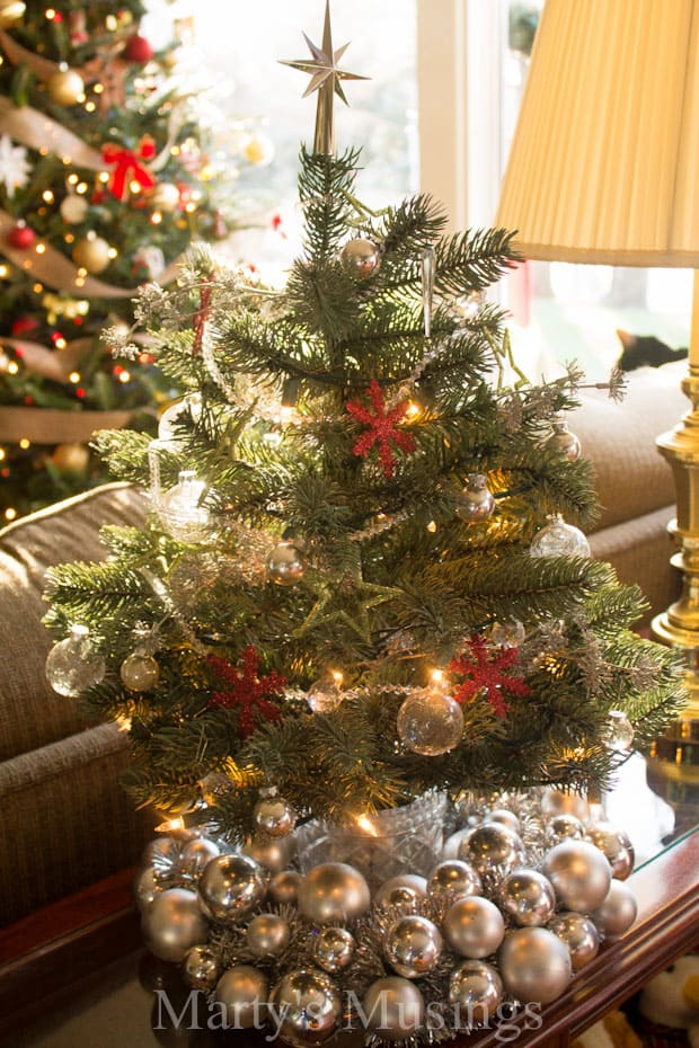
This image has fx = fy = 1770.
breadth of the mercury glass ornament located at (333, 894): 0.05 meters
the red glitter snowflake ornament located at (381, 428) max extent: 0.07 meters
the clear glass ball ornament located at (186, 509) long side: 0.05 meters
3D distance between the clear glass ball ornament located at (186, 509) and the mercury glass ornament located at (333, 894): 0.29 meters
